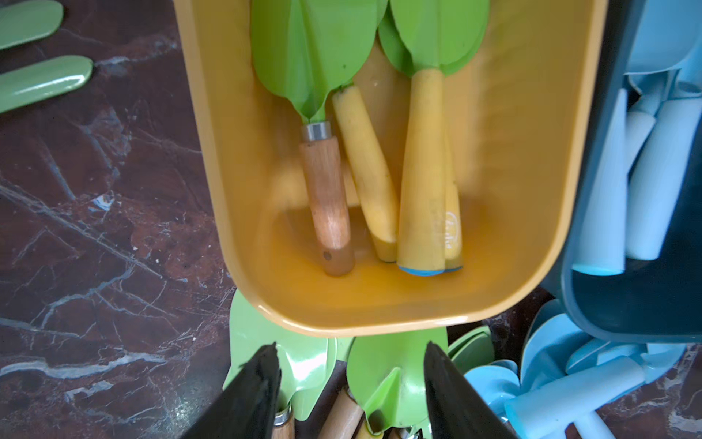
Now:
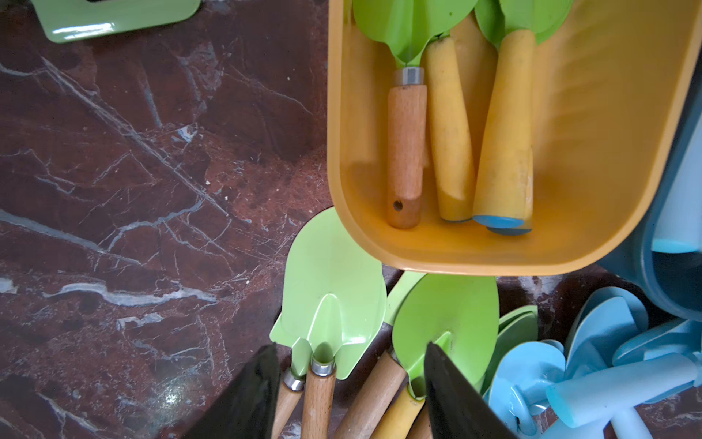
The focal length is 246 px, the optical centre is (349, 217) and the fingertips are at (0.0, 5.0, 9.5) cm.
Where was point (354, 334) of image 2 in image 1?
[306, 380]
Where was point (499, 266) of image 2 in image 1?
[428, 318]
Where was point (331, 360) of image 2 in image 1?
[286, 407]
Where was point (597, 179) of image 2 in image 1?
[520, 212]
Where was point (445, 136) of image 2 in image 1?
[363, 184]
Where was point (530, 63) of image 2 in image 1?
[438, 103]
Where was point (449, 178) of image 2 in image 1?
[375, 223]
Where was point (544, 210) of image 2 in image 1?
[478, 240]
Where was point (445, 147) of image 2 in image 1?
[366, 195]
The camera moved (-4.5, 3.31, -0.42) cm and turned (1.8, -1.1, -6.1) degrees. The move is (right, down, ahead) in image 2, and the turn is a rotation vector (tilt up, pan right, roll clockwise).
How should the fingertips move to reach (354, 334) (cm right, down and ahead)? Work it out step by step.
Match in image 1: (306, 380)
Lens distortion: small
With the camera's turn undone = (306, 380) rotated by (-1.8, 1.1, 6.1) degrees = (292, 385)
Shift in x = 292 - 354 = -62 px
Pixels from centre = 292 - 349 = -57 px
Depth = (focal length * move right - pixels from centre * move ahead) / shift = (246 * (-4.5) - (-57) * (-0.42)) / (-62) = (-1107 - 23.94) / (-62) = -1130.94 / (-62) = 18.2 cm
Right of the camera: about 0.3 cm
Down from the camera: about 8.1 cm
From the fingertips = (right, down, depth) - fingertips = (0.3, 8.1, 18.2) - (0.0, 5.0, 9.5) = (0.3, 3.1, 8.7) cm
Is that point where the fingertips would close? no
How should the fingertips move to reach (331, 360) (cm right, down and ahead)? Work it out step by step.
Match in image 1: (286, 407)
Lens distortion: small
With the camera's turn undone = (286, 407) rotated by (-1.8, 1.1, 6.1) degrees = (269, 411)
Shift in x = 269 - 331 = -62 px
Pixels from centre = 269 - 349 = -80 px
Depth = (focal length * move right - pixels from centre * move ahead) / shift = (246 * (-4.5) - (-80) * (-0.42)) / (-62) = (-1107 - 33.6) / (-62) = -1140.6 / (-62) = 18.4 cm
Right of the camera: about -1.4 cm
Down from the camera: about 10.0 cm
From the fingertips = (right, down, depth) - fingertips = (-1.4, 10.0, 18.4) - (0.0, 5.0, 9.5) = (-1.4, 5.0, 8.9) cm
Is that point where the fingertips would close? no
